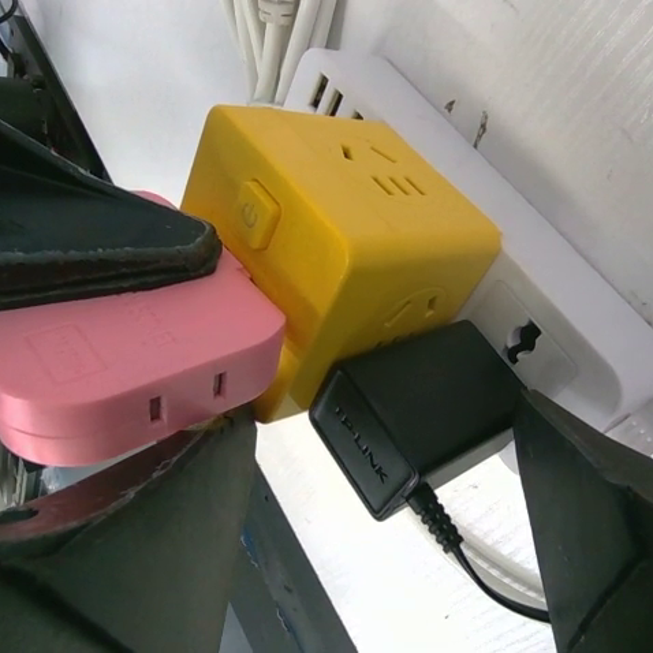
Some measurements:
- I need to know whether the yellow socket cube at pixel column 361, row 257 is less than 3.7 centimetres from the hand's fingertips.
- No.
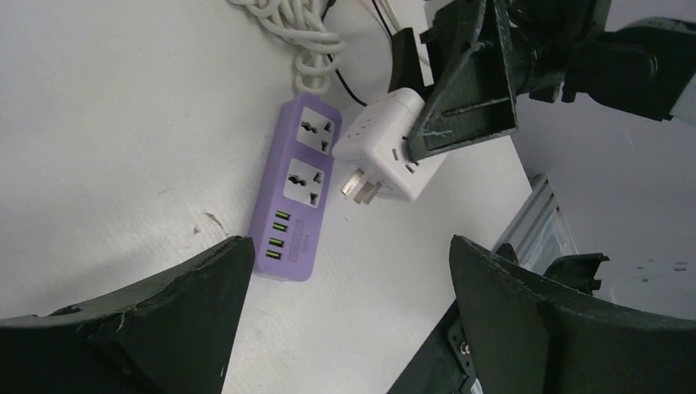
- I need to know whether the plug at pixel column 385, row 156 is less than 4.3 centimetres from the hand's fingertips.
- No.
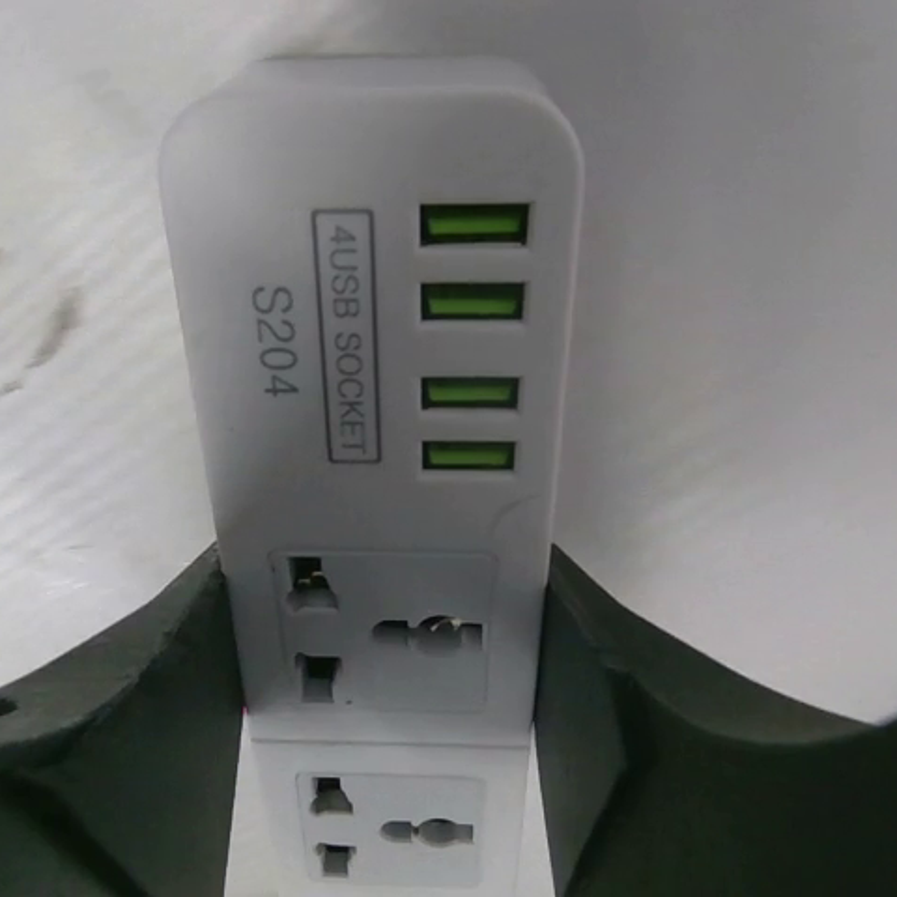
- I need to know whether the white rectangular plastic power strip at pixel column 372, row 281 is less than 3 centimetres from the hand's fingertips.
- No.
